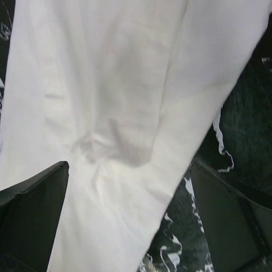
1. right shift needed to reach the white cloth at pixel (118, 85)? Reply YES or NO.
NO
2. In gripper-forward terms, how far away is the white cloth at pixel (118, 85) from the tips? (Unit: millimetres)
around 102 millimeters
